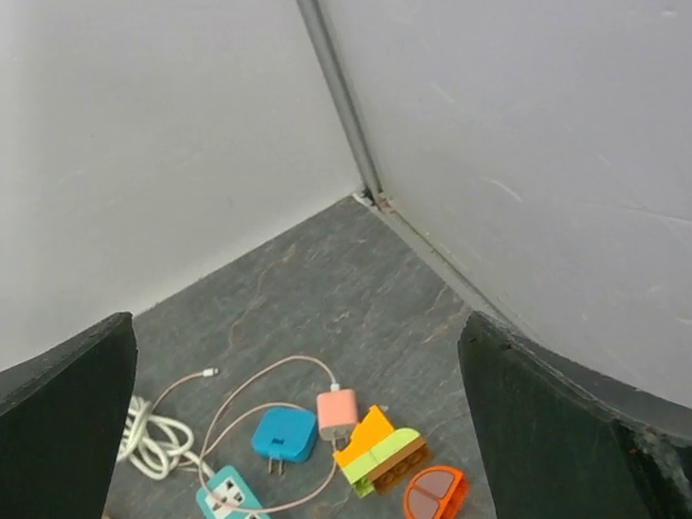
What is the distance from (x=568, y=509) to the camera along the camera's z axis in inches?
3.59

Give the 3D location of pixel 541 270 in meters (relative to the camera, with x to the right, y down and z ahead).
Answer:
(0.185, 0.010, 0.546)

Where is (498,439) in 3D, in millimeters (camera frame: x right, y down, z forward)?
(32, 38, 122)

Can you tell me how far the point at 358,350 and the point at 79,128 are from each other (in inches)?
17.97

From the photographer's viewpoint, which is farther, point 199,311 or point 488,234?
point 199,311

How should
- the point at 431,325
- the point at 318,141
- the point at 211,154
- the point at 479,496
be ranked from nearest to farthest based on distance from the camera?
1. the point at 479,496
2. the point at 431,325
3. the point at 211,154
4. the point at 318,141

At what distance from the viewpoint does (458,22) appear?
449 mm

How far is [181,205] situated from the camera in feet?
2.652

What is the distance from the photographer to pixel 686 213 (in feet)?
1.108

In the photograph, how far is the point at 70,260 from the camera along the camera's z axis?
0.779 meters

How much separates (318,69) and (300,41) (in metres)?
0.047

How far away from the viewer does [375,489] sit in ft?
1.752

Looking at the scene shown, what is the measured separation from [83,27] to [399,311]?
513 mm

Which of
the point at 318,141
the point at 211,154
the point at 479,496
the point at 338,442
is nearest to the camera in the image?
the point at 479,496

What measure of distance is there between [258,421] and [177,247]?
13.02 inches

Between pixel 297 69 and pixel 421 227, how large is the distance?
0.285 meters

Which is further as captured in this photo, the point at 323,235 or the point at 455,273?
the point at 323,235

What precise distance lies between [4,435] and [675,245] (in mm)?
379

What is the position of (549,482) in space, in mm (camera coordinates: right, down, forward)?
(35, 38, 98)

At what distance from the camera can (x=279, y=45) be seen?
2.469 feet

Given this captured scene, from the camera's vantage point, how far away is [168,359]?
2.457 feet

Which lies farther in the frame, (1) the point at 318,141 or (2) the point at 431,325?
(1) the point at 318,141

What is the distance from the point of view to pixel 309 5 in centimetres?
71.8
